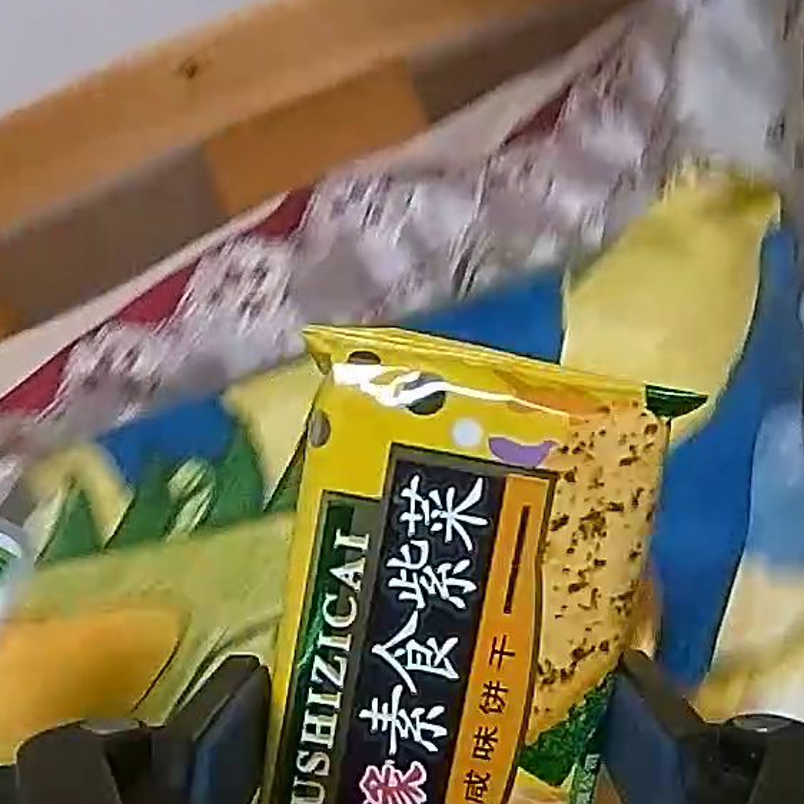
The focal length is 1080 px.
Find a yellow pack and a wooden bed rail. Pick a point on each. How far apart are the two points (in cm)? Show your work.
Yellow pack: pixel (475, 505), depth ≈ 13.7 cm
Wooden bed rail: pixel (299, 85), depth ≈ 54.6 cm
Gap across the image ≈ 20.5 cm
Depth gap = 54.6 - 13.7 = 40.9 cm
Total distance = √(gap across the image² + depth gap²) = √(20.5² + 40.9²) = 45.7 cm
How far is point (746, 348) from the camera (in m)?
0.32
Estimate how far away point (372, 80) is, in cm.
55.1
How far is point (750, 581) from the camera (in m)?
0.26
